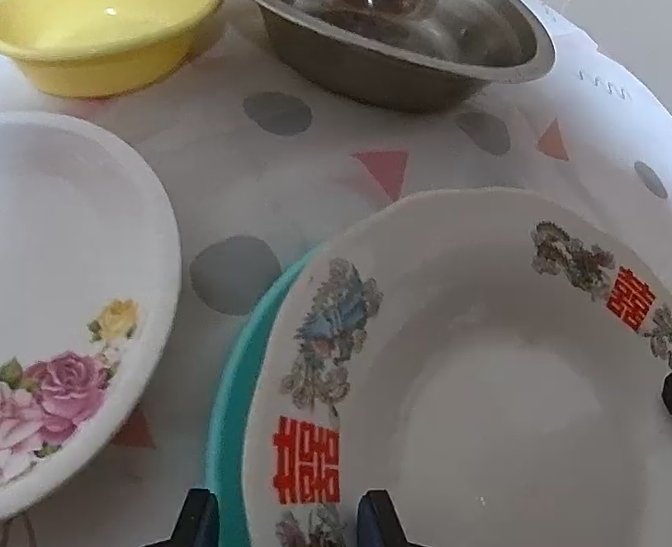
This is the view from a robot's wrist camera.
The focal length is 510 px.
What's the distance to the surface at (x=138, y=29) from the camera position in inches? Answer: 10.3 inches
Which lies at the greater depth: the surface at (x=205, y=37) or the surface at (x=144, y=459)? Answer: the surface at (x=205, y=37)
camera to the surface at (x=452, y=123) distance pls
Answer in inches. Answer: 10.9 inches
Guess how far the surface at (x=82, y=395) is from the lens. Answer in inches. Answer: 5.8 inches
